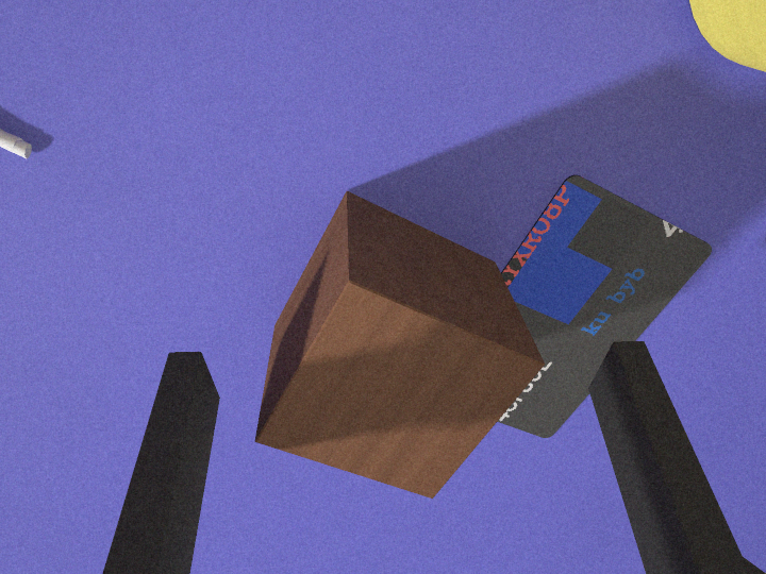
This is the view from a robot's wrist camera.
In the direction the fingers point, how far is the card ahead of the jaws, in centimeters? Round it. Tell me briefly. About 4 cm along the axis.
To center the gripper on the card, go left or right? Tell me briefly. Right, as far as I can tell.
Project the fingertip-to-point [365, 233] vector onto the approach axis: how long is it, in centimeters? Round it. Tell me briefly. Approx. 2 cm.
